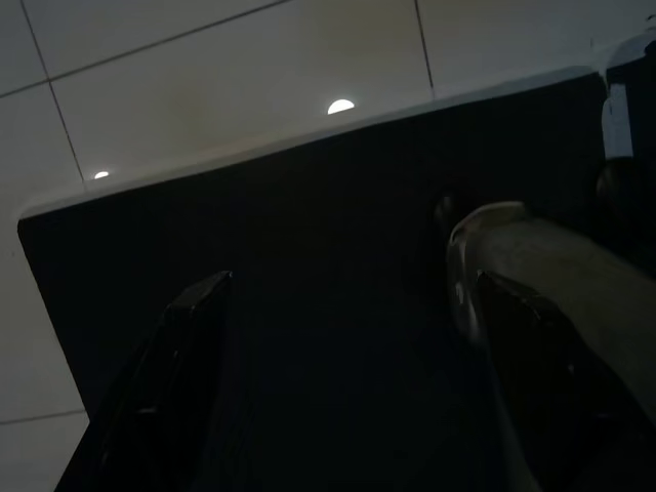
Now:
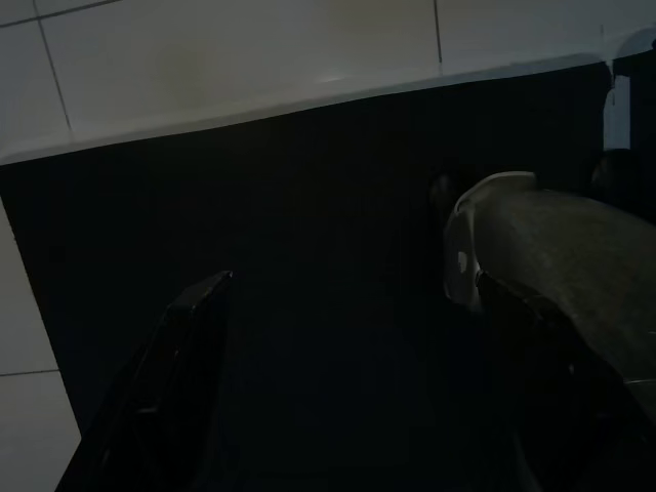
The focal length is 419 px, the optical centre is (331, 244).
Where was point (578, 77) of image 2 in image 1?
[572, 89]
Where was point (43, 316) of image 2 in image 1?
[68, 359]
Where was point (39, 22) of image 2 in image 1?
[50, 84]
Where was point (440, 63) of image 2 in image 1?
[432, 87]
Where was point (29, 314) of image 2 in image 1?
[55, 358]
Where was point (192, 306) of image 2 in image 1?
on the gripper
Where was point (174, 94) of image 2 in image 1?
[179, 139]
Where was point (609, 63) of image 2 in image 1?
[602, 73]
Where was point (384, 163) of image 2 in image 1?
[387, 189]
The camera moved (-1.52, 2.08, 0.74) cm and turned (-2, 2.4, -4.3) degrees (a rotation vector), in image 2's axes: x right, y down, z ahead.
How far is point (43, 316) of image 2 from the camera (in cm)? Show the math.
In image 1: (68, 359)
Lens distortion: small
Corrected for the turn = (68, 359) rotated by (2, -2.4, 4.3) degrees = (38, 325)
Disparity in y = 325 - 316 = 9 px, too small to triangulate
Depth ≈ 79.1 cm
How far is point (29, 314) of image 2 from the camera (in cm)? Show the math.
In image 1: (55, 358)
Lens distortion: small
Corrected for the turn = (55, 358) rotated by (2, -2.4, 4.3) degrees = (24, 324)
Disparity in y = 324 - 314 = 10 px
Pixels from centre = 324 - 244 = 80 px
Depth = (focal length · move down - pixels from centre · move ahead) / disparity = (419 · 2.08 - 80 · 0.74) / 10 = (871.52 - 59.2) / 10 = 812.32 / 10 = 81.2 cm
